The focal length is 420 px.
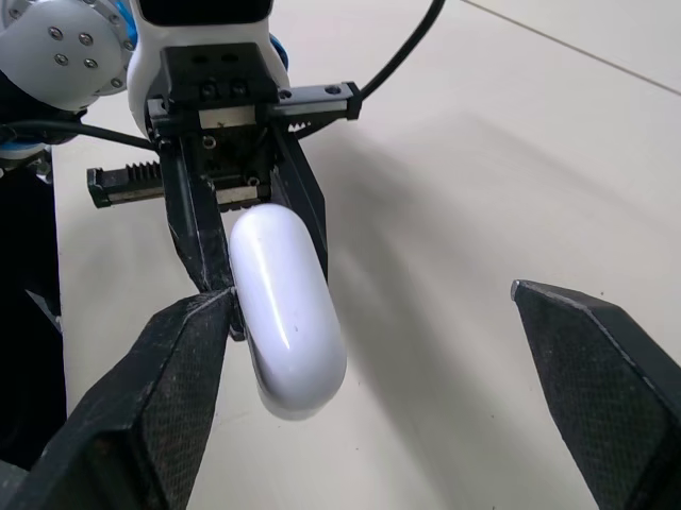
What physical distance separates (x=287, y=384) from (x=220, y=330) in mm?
18

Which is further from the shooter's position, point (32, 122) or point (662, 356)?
point (32, 122)

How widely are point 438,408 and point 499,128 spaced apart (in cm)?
17.8

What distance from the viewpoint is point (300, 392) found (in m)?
0.086

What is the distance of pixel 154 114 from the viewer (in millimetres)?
139

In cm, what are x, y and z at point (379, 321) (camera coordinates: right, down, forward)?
(1.9, 3.3, 20.6)

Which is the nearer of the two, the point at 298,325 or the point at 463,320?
the point at 298,325

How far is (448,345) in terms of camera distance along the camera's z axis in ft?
0.619

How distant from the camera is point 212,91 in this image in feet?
0.453

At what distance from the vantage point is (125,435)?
0.056m

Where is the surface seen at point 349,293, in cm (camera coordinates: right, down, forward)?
(0.4, 2.0, 22.0)

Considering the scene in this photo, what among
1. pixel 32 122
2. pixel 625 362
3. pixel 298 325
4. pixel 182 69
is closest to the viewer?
pixel 625 362

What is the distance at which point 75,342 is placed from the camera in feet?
0.768

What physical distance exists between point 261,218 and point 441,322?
12.1 centimetres

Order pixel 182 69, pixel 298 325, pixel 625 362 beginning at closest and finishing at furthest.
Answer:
pixel 625 362, pixel 298 325, pixel 182 69

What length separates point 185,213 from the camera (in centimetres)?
12.8

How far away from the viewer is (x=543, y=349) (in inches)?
3.50

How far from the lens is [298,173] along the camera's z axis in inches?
5.77

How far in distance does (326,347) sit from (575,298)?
52 mm

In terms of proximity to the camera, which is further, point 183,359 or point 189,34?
point 189,34

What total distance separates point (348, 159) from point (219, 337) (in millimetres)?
205

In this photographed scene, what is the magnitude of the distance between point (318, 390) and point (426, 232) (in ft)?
0.513

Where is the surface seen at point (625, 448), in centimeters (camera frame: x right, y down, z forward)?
(4.4, 3.0, 6.3)
